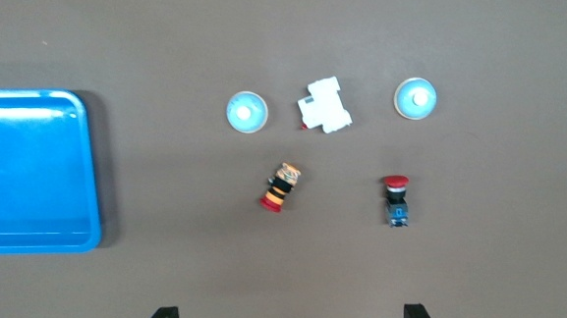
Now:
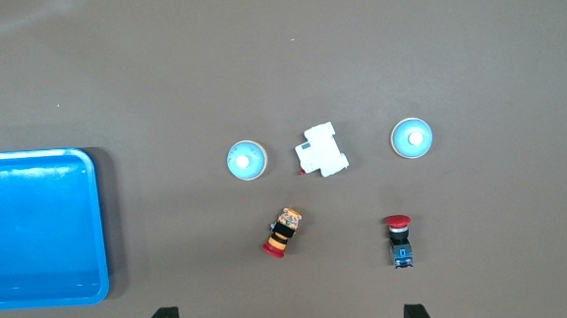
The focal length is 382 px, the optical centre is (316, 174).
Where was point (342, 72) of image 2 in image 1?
[350, 25]
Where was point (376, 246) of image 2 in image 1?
[373, 205]
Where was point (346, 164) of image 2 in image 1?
[349, 121]
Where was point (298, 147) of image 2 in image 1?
[301, 101]
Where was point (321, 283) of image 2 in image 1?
[316, 239]
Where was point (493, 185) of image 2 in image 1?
[491, 149]
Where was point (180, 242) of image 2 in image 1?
[174, 194]
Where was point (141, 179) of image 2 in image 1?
[135, 126]
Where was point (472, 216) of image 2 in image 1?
[468, 179]
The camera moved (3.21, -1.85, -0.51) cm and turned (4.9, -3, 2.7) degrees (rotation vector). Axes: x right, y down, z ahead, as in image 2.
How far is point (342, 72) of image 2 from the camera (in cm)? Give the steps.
Same point in image 1: (350, 25)
Lens distortion: small
Corrected for the turn = (350, 25) rotated by (-4.9, 3, -2.7) degrees = (363, 59)
Disparity in x = 363 - 342 = 21 px
Pixels from centre = 363 - 316 = 47 px
Depth = (focal length * move right - pixels from centre * move ahead) / disparity = (382 * 3.21 - 47 * (-0.51)) / 21 = (1226.22 - (-23.97)) / 21 = 1250.19 / 21 = 59.5 cm
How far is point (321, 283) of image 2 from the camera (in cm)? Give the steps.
Same point in image 1: (316, 239)
Lens distortion: small
Corrected for the turn = (316, 239) rotated by (-4.9, 3, -2.7) degrees = (340, 273)
Disparity in x = 340 - 321 = 19 px
Pixels from centre = 340 - 316 = 24 px
Depth = (focal length * move right - pixels from centre * move ahead) / disparity = (382 * 3.21 - 24 * (-0.51)) / 19 = (1226.22 - (-12.24)) / 19 = 1238.46 / 19 = 65.2 cm
